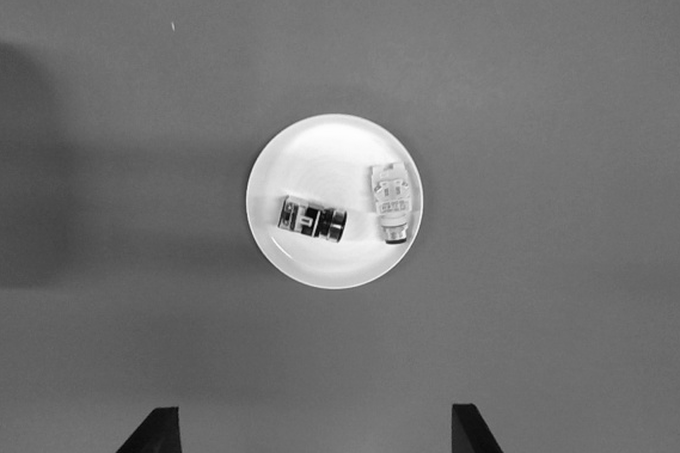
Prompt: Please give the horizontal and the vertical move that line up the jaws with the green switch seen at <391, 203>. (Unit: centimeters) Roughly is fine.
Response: right 6 centimeters / up 7 centimeters

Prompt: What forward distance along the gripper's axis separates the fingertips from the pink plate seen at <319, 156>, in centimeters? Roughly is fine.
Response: around 33 centimeters

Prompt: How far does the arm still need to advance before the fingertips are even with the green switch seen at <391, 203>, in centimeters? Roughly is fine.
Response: around 31 centimeters

